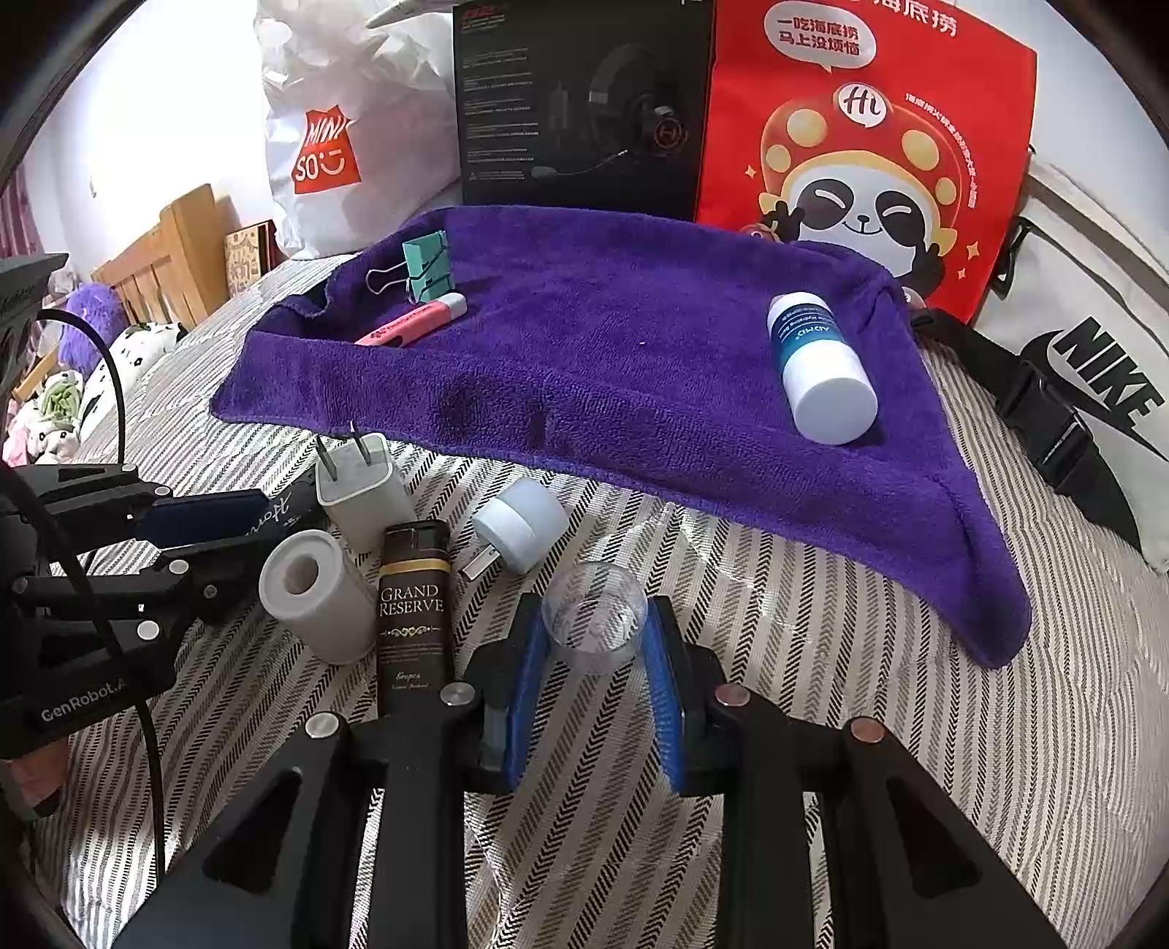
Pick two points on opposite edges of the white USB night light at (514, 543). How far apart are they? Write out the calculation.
Physical size ≈ 2.2 cm
Edges: (482, 507), (534, 565)
Size in the image = sqrt((534 - 482)^2 + (565 - 507)^2) = 78 px
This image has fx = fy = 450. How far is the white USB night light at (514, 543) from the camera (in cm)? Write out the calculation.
Depth = focal length * physical size / size in the image = 450 * 2.2 / 78 = 12.7 cm
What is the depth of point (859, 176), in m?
0.198
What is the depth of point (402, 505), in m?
0.137
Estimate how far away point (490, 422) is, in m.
0.151
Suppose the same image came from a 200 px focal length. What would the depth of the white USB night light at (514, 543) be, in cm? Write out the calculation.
Depth = focal length * physical size / size in the image = 200 * 2.2 / 78 = 5.6 cm
